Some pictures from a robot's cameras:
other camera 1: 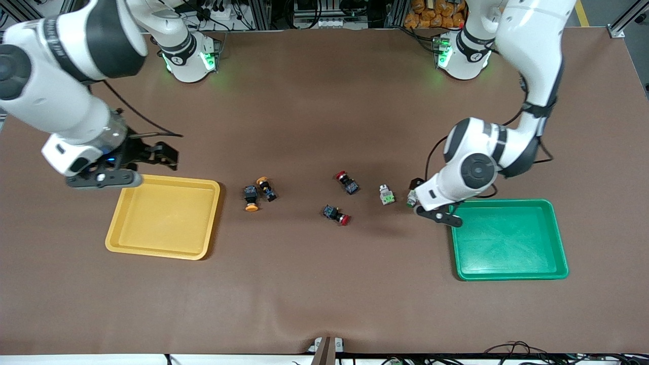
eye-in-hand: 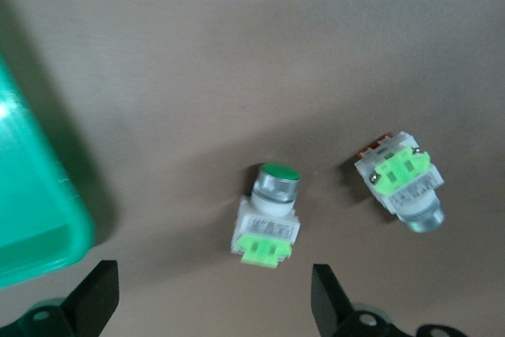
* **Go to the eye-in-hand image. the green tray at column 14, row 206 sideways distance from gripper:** left: 0.146 meters
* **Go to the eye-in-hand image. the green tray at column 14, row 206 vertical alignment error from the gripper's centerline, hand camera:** up: 0.023 meters
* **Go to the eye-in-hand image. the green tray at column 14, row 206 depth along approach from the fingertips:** 0.066 meters
